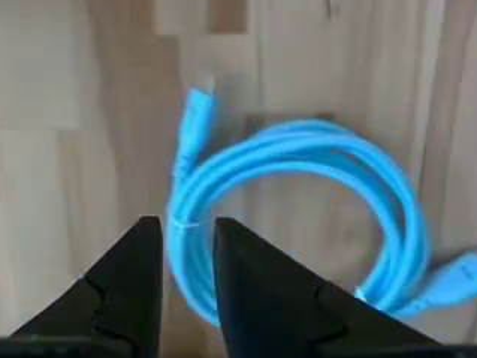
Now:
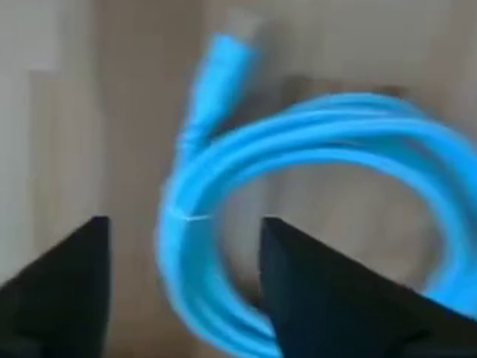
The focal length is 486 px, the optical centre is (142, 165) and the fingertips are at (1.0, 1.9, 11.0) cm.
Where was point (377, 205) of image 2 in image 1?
[327, 201]
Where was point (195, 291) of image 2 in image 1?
[199, 285]
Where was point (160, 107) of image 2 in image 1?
[156, 145]
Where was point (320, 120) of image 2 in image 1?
[274, 142]
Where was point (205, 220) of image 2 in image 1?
[199, 226]
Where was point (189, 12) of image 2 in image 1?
[168, 75]
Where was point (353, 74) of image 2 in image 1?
[293, 108]
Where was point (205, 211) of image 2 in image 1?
[198, 219]
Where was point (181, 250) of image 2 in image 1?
[183, 252]
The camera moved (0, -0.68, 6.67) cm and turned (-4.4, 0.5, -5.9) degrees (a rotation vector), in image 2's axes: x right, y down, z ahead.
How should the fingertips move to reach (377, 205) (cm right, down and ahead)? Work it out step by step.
In image 1: (327, 201)
Lens distortion: small
Without the rotation = (327, 201) rotated by (4.4, -0.5, 5.9) degrees = (319, 182)
Parallax in x = 319 - 377 = -58 px
Pixels from centre = 319 - 142 = 177 px
Depth = (focal length * move right - pixels from centre * move ahead) / parallax = (486 * 0 - 177 * 6.67) / (-58) = (0 - 1180.59) / (-58) = -1180.59 / (-58) = 20.4 cm
Right of the camera = (x - centre x) * depth / focal length = (377 - 142) * 20.4 / 486 = 9.9 cm
Down from the camera = (y - centre y) * depth / focal length = (205 - 165) * 20.4 / 486 = 1.7 cm
Offset = (right, down, depth) - fingertips = (9.9, 1.7, 20.4) - (1.0, 1.9, 11.0) = (8.9, -0.2, 9.4) cm
Between the fingers? no
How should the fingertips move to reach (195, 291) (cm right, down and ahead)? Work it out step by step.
In image 1: (199, 285)
Lens distortion: small
Without the rotation = (199, 285) rotated by (4.4, -0.5, 5.9) degrees = (183, 251)
Parallax in y = 251 - 291 = -40 px
Pixels from centre = 251 - 165 = 86 px
Depth = (focal length * move down - pixels from centre * move ahead) / parallax = (486 * (-0.68) - 86 * 6.67) / (-40) = (-330.48 - 573.62) / (-40) = -904.1 / (-40) = 22.6 cm
Right of the camera = (x - centre x) * depth / focal length = (195 - 142) * 22.6 / 486 = 2.5 cm
Down from the camera = (y - centre y) * depth / focal length = (291 - 165) * 22.6 / 486 = 5.9 cm
Offset = (right, down, depth) - fingertips = (2.5, 5.9, 22.6) - (1.0, 1.9, 11.0) = (1.5, 4.0, 11.6) cm
Between the fingers? no
